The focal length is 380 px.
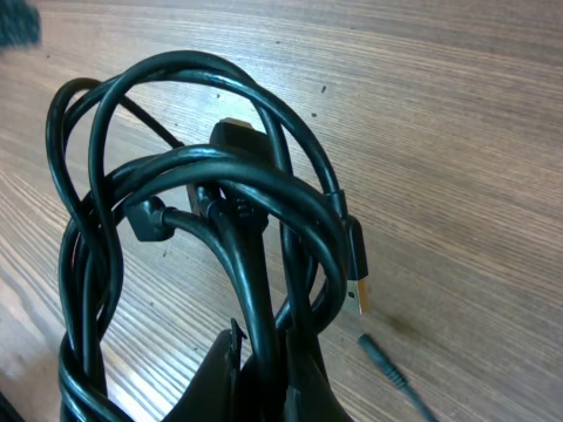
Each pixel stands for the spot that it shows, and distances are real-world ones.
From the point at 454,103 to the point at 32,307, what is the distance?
0.491 m

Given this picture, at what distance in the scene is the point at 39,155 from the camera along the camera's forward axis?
476mm

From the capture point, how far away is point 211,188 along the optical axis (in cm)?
10.8

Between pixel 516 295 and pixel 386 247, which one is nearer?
pixel 516 295

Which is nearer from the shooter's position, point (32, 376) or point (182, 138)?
point (182, 138)

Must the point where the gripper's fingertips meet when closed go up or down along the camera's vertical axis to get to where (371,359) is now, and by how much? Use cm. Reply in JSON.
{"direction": "down", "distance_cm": 7.5}

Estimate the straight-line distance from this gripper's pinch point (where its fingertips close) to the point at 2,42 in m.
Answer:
0.181

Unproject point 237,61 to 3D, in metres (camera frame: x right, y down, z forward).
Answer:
(-0.044, -0.150, 0.378)

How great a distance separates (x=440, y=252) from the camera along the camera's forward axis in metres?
0.278

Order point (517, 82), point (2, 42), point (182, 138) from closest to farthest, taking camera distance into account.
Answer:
point (2, 42), point (517, 82), point (182, 138)

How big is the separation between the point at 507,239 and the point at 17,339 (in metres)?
0.519

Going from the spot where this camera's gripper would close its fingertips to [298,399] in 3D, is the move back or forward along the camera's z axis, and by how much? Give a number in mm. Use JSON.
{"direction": "back", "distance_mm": 32}

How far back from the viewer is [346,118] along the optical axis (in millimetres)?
323

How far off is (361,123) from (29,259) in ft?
1.379

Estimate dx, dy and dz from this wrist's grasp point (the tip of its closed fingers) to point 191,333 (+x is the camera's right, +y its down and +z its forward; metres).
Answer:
(-0.078, 0.078, 0.250)

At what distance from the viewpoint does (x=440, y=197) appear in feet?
0.934

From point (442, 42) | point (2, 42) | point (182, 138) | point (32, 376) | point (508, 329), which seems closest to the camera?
point (2, 42)

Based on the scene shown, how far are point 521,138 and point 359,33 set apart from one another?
156 mm

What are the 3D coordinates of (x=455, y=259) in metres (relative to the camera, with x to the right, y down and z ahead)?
(0.122, 0.034, 0.274)

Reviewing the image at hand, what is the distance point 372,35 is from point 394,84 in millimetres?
52

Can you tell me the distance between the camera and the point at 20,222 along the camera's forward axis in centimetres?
46.9

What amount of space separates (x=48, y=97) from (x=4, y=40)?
380mm

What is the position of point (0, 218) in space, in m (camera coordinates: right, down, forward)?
(-0.377, 0.010, 0.487)

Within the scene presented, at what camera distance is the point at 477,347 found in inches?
10.23

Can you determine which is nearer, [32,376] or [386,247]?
[386,247]

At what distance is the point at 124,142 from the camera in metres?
0.419

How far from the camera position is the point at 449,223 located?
0.279 m
